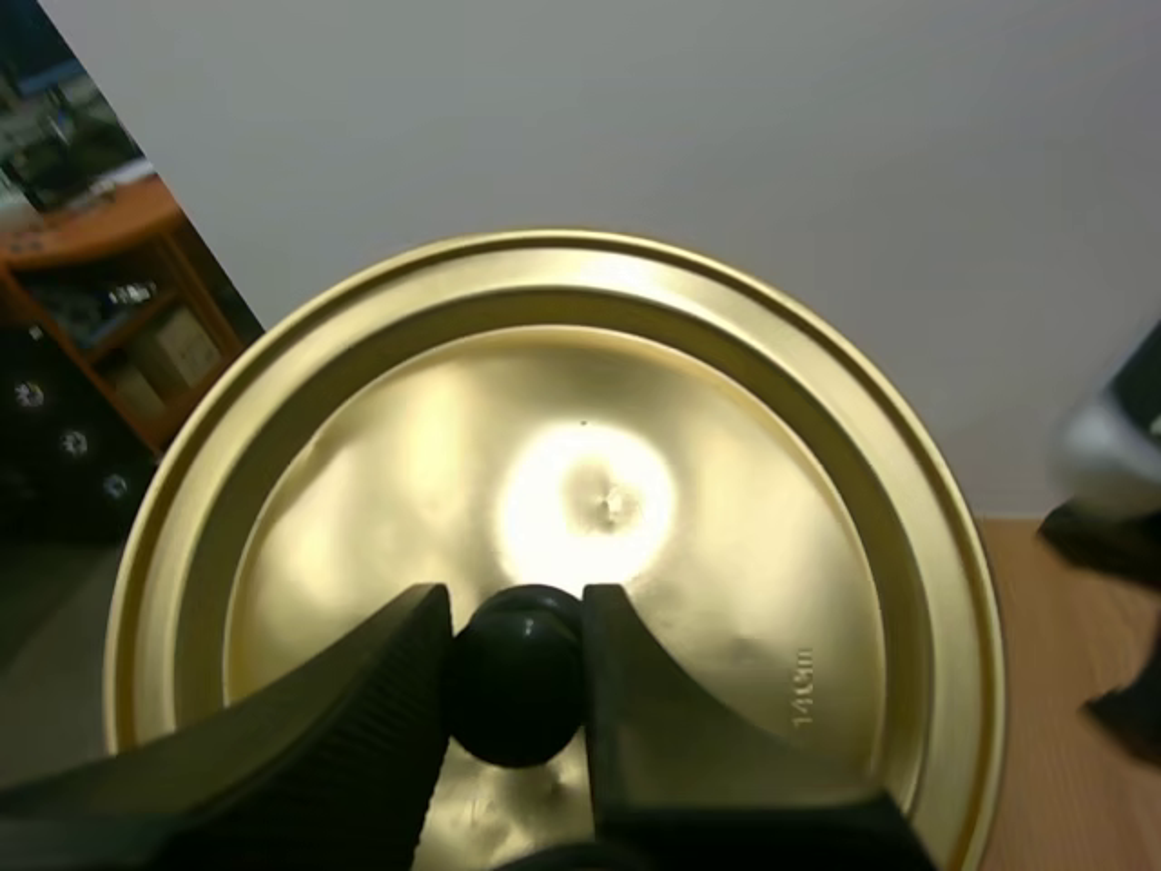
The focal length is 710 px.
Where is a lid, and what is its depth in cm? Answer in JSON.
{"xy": [566, 409], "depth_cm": 16.3}
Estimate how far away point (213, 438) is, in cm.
15.9
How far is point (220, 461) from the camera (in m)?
0.158
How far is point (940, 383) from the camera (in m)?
0.408
